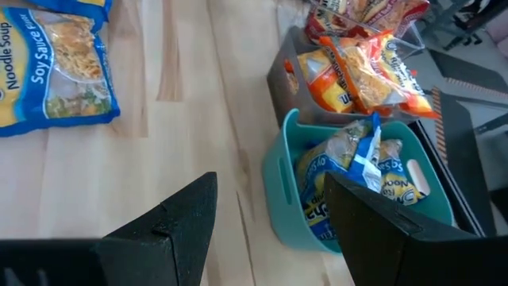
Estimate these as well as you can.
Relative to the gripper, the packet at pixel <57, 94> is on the left.
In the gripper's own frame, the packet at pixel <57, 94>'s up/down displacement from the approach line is 0.6 inches up.
